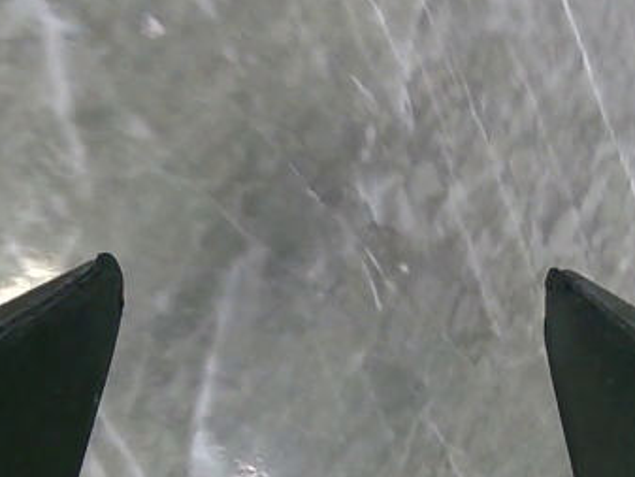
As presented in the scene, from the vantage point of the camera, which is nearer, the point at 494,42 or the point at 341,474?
the point at 341,474

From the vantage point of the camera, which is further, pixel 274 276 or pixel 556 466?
pixel 556 466

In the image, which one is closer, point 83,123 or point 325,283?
point 83,123

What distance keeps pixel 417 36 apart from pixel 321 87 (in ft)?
0.189

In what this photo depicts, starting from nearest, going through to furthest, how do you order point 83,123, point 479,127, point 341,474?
1. point 83,123
2. point 341,474
3. point 479,127

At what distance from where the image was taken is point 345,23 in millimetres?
350

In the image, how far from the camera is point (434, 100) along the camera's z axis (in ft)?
1.179

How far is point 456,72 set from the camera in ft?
1.192

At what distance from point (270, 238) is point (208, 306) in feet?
0.133

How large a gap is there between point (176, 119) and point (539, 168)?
18.3cm

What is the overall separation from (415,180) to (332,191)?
42 mm

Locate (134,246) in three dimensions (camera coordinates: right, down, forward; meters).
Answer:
(-0.078, 0.003, 0.320)

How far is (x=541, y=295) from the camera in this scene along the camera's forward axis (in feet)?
1.209

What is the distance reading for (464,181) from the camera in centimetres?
36.1

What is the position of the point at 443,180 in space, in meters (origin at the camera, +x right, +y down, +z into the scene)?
(0.062, -0.029, 0.358)

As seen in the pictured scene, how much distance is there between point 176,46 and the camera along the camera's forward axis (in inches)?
12.96

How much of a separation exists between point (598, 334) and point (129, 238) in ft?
0.788

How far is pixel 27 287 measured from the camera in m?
0.308

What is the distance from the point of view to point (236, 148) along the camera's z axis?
13.13 inches

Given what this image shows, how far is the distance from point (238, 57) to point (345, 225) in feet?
0.300

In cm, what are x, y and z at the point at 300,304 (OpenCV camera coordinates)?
(-0.7, 2.9, 33.7)

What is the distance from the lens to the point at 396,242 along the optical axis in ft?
1.150

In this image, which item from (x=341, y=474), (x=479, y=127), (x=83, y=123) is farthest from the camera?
(x=479, y=127)
